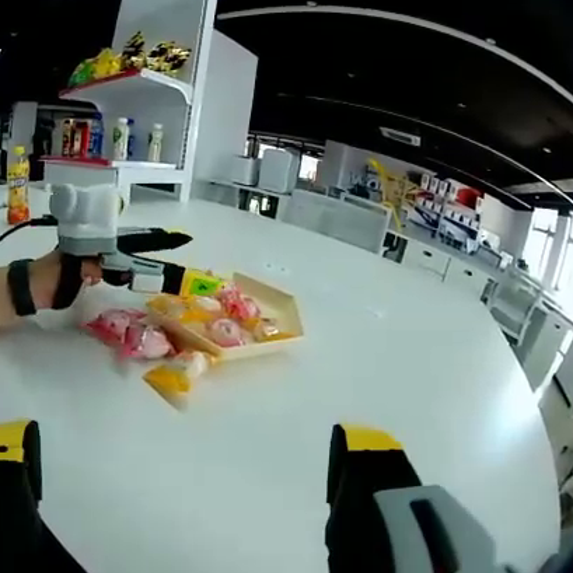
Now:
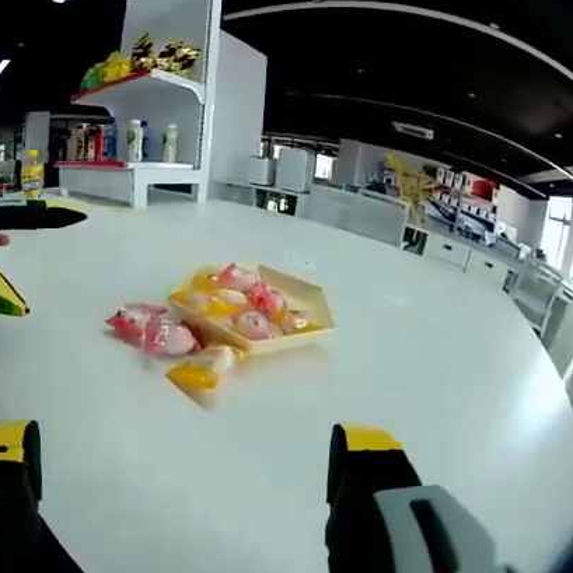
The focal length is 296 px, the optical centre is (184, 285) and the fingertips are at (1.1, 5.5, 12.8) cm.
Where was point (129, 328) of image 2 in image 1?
[109, 332]
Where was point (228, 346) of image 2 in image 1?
[201, 352]
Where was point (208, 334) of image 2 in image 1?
[182, 339]
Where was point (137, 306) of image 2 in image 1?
[118, 310]
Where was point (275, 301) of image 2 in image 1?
[248, 309]
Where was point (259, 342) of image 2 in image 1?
[231, 349]
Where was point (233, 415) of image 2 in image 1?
[205, 419]
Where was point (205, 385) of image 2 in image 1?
[179, 389]
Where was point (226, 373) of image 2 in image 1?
[198, 378]
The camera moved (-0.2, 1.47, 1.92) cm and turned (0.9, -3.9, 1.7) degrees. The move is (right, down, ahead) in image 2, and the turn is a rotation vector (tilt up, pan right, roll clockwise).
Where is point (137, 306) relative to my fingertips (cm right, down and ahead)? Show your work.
Same point in image 1: (118, 310)
Lens distortion: too large to triangulate
Depth by eye ≈ 34.0 cm
Right of the camera = (x − centre x) × depth / focal length = (137 − 184) × 34.0 / 296 = -5.4 cm
Down from the camera = (y − centre y) × depth / focal length = (306 − 285) × 34.0 / 296 = 2.4 cm
Offset = (right, down, depth) − fingertips = (-5.4, 2.4, 34.0) − (1.1, 5.5, 12.8) = (-6.5, -3.1, 21.2) cm
Would closing now pinch that exact spot? no
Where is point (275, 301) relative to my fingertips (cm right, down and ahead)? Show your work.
Same point in image 1: (248, 309)
Lens distortion: small
Without the rotation = (248, 309) rotated by (-0.9, 3.9, -1.7) degrees = (270, 312)
Shift in y = 312 − 301 = 11 px
Pixels from centre = 312 − 285 = 27 px
Depth = (focal length × move down − pixels from centre × move ahead) / shift = (296 × 1.47 − 27 × 1.92) / 11 = (435.12 − 51.84) / 11 = 383.28 / 11 = 34.8 cm
Right of the camera ≈ 11.1 cm
Down from the camera ≈ 2.0 cm
Offset = (right, down, depth) − fingertips = (11.1, 2.0, 34.8) − (1.1, 5.5, 12.8) = (10.0, -3.5, 22.0) cm
Would closing now pinch that exact spot? no
